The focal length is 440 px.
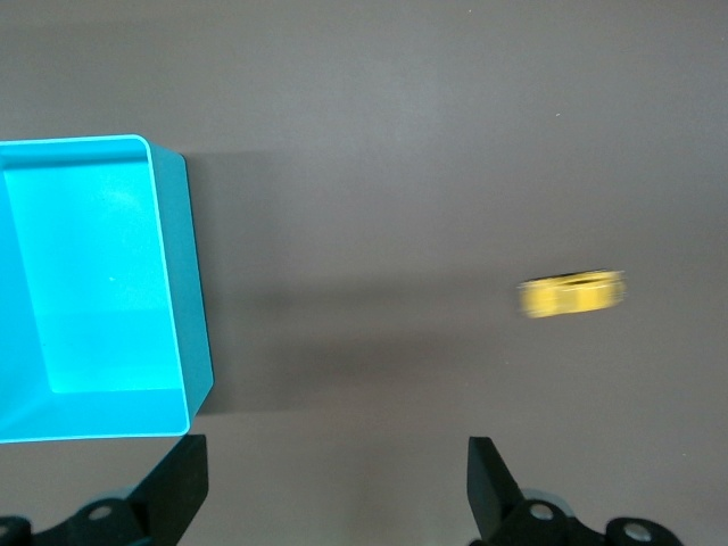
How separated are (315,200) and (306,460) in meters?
0.349

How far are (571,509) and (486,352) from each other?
26.3 centimetres

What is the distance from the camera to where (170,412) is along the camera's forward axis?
0.519 metres

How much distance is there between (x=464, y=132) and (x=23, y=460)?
741mm

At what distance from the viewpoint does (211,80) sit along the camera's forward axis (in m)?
0.509

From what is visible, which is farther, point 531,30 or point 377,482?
point 377,482

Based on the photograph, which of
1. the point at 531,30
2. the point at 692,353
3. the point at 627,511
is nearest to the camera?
the point at 531,30

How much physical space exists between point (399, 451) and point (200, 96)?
513 mm

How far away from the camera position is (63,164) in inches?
20.96

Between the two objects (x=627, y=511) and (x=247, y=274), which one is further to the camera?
(x=627, y=511)

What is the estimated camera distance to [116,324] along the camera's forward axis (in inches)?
22.41

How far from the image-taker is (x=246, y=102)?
20.20 inches

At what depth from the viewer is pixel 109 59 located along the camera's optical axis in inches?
19.97

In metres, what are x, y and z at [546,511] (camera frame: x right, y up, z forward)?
(0.042, -0.055, 0.103)

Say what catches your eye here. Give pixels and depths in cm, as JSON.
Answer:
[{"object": "turquoise tray", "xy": [193, 295], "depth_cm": 52.5}, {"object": "yellow beetle car", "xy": [573, 292], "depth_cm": 53.8}]

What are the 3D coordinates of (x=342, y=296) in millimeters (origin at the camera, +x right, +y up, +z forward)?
(-31, -23, 554)

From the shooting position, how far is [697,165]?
0.516 meters

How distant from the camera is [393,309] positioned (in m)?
0.557
